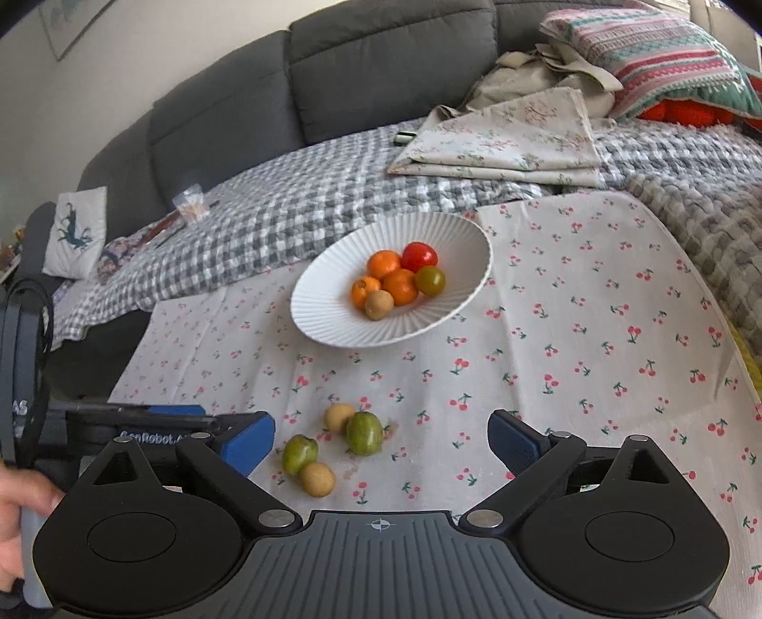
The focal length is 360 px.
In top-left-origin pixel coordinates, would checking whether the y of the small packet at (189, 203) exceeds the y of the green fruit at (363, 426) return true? no
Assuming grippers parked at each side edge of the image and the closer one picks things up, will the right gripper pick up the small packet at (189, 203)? no
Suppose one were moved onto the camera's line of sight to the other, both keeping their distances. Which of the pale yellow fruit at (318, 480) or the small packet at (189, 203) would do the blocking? the pale yellow fruit
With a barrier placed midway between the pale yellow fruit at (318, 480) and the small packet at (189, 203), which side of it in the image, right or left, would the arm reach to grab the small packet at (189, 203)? left
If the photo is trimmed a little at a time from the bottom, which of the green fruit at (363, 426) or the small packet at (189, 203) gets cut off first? the green fruit
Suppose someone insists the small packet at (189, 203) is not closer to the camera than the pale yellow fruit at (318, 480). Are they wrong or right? right
